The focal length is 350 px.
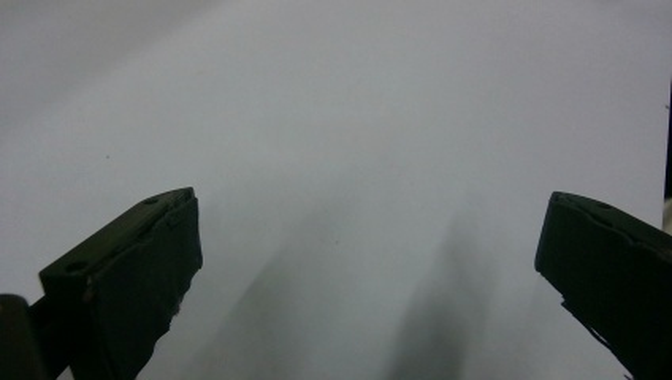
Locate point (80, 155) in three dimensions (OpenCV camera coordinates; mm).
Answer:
(-102, -14, 136)

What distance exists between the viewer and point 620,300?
0.07m

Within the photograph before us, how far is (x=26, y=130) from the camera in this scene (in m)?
0.14

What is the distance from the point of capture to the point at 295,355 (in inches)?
4.15

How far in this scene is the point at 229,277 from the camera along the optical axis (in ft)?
0.38

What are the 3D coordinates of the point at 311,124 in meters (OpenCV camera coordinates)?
(-0.011, -0.030, 0.156)

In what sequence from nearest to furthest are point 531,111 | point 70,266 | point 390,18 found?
point 70,266 → point 531,111 → point 390,18

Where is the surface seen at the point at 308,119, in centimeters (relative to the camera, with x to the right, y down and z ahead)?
(-1.3, -3.3, 15.8)

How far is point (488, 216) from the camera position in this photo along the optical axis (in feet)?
0.46

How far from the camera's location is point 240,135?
0.15 meters

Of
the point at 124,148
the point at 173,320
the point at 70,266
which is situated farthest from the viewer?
the point at 124,148

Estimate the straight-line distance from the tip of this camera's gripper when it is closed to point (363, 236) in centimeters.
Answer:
1.8

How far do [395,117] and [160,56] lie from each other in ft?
0.40

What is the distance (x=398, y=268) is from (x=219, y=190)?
7.4 centimetres

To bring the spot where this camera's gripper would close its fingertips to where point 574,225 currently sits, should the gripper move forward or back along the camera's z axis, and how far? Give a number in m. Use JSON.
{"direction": "back", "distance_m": 0.036}

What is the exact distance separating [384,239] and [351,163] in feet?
0.12

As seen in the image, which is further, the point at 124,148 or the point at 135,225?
the point at 124,148

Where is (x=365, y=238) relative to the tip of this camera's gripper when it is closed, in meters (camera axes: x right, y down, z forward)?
(0.001, 0.010, 0.015)

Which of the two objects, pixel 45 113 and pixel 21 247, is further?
pixel 45 113

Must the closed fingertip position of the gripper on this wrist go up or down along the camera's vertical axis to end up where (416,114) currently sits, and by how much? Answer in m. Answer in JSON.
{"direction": "up", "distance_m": 0.044}

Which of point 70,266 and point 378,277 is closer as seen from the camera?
point 70,266

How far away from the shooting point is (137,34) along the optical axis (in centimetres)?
17.9

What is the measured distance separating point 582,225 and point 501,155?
8.7cm

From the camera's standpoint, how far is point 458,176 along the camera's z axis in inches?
5.85

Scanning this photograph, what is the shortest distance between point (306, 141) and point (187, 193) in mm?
72

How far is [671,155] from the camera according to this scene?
174mm

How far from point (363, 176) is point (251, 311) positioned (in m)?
0.07
